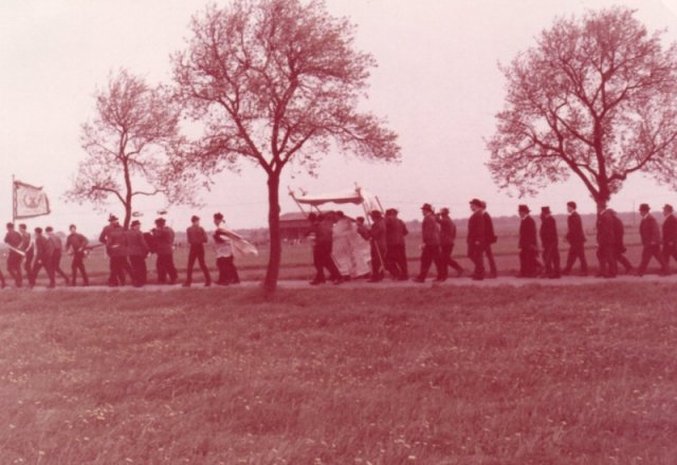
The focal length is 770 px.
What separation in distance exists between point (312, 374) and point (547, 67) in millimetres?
22932

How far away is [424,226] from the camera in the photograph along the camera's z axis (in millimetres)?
18016

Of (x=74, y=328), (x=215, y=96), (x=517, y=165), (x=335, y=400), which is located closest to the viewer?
(x=335, y=400)

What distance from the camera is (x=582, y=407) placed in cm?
652

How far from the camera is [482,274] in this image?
17875 mm

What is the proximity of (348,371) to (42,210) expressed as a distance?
53.4 feet

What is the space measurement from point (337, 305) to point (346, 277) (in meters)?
6.54

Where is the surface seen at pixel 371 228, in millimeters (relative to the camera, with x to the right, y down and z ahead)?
(845, -94, 19484)

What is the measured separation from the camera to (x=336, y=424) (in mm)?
6266

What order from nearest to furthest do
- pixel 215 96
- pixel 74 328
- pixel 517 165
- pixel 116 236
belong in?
pixel 74 328
pixel 215 96
pixel 116 236
pixel 517 165

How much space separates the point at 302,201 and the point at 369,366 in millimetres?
12823

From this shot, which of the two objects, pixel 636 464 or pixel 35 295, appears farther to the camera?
pixel 35 295

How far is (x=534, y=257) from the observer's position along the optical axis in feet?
60.2

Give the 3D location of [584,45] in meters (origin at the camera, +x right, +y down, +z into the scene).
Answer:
(8.92, -6.77, 27.88)

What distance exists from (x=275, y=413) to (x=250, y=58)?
11175 mm

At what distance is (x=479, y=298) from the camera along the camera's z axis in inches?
531

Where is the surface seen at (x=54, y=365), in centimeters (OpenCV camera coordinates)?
(-336, 157, 909)

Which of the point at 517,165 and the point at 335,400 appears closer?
the point at 335,400

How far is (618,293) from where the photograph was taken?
527 inches

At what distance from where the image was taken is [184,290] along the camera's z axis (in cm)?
1777

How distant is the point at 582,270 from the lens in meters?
18.2

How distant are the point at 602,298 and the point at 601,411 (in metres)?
6.99

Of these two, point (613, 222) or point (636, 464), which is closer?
point (636, 464)
